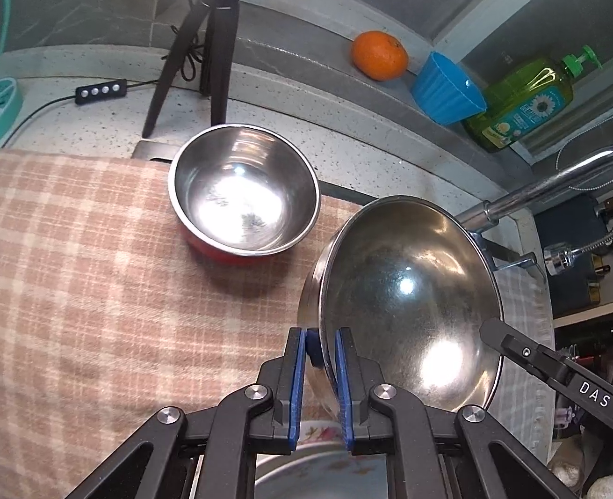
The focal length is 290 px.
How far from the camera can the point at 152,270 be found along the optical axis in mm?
196

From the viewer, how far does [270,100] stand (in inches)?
12.88

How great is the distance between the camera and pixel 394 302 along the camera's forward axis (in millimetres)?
167

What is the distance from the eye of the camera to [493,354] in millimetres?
154

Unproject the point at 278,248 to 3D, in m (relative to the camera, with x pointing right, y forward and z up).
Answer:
(-0.018, 0.185, 0.001)

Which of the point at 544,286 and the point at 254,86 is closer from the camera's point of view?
the point at 254,86

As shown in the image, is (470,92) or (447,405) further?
(470,92)

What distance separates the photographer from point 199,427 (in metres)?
0.065

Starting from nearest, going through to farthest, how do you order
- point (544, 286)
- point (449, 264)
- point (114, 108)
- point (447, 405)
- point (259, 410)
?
point (259, 410), point (447, 405), point (449, 264), point (114, 108), point (544, 286)

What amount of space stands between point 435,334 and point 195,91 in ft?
1.205

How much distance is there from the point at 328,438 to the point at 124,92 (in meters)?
0.412

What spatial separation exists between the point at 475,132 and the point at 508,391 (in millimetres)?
423

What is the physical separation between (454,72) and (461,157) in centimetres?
14.5

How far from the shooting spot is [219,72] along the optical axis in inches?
8.09

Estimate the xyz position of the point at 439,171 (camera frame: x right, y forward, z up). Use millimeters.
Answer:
(224, 441, 135)

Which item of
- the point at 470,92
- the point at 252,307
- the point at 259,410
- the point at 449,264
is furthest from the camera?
the point at 470,92

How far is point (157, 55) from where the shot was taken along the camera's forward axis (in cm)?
24.6

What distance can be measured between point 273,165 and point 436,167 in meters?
0.321

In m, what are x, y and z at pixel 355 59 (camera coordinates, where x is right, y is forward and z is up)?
(0.057, 0.301, 0.240)

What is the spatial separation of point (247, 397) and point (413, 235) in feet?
0.457

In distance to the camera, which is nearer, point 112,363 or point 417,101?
point 112,363

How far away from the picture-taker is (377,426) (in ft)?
0.214

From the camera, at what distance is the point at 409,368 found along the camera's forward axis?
0.156 metres
